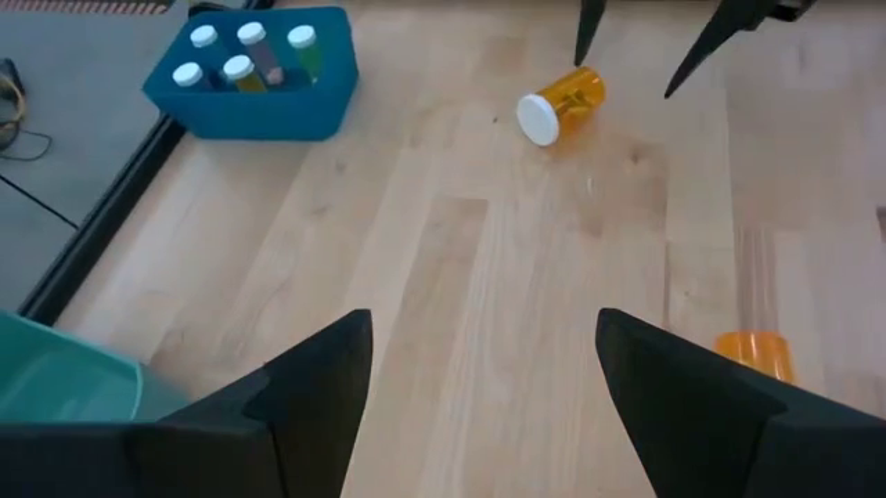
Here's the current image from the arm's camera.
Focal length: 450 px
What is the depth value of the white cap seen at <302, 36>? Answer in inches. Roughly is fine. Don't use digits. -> Seventeen inches
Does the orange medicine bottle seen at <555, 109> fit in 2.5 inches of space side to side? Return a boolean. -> True
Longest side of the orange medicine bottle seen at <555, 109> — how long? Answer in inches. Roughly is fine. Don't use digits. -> Three inches
